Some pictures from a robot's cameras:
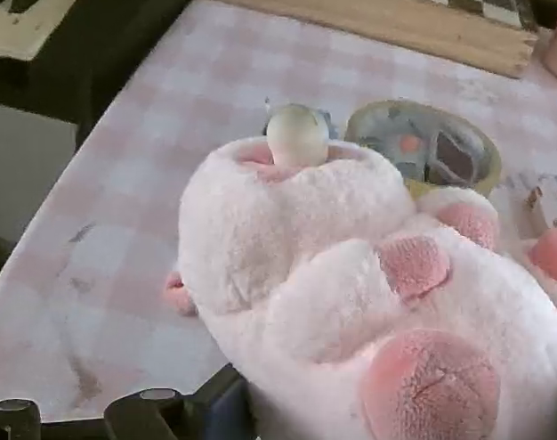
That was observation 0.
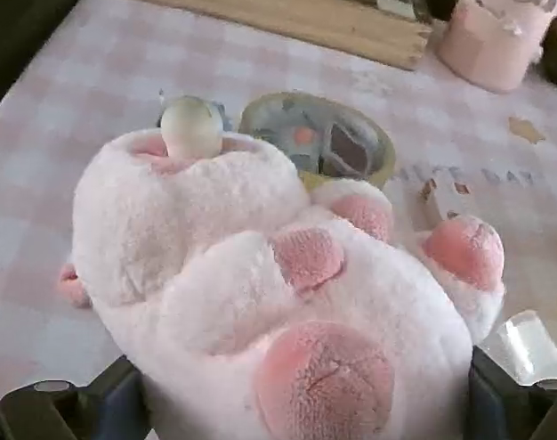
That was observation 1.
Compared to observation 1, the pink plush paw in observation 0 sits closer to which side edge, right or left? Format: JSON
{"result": "right"}
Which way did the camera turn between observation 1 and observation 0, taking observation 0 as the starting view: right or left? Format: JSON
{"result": "right"}
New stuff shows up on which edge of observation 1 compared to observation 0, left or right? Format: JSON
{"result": "right"}
